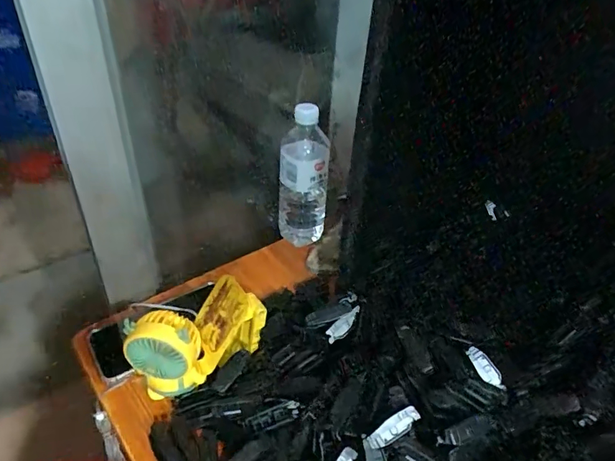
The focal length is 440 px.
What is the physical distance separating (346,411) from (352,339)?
0.072m

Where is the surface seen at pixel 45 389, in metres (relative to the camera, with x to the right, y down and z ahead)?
(-0.699, 0.422, 1.172)

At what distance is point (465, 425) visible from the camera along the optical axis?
36.6 cm

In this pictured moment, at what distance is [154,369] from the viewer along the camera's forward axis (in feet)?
1.393

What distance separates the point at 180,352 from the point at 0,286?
1.272 m

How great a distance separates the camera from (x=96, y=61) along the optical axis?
44.3 cm

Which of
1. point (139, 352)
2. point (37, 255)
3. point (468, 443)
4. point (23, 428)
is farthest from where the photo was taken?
point (37, 255)

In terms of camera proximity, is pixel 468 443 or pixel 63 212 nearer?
pixel 468 443

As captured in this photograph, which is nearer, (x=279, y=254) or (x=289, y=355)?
(x=289, y=355)

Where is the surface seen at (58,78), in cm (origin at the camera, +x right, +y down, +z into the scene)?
(-29.0, -17.7, 51.4)

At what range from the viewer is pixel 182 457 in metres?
0.407

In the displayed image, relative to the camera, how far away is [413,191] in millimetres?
493

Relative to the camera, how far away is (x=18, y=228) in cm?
163.3

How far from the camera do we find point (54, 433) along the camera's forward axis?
3.440ft

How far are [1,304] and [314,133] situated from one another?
1229mm

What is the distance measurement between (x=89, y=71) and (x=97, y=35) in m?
0.080

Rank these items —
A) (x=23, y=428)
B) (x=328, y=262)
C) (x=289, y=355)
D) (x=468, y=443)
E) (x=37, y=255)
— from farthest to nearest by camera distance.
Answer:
(x=37, y=255), (x=23, y=428), (x=328, y=262), (x=289, y=355), (x=468, y=443)

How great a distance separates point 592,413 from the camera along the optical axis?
1.276ft

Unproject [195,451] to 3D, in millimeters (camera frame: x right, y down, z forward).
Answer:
(-104, 205, 408)

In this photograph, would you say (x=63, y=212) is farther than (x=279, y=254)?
Yes

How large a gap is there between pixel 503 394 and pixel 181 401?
0.312 metres

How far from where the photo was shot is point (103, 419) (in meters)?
0.470

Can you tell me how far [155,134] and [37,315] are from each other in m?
0.981
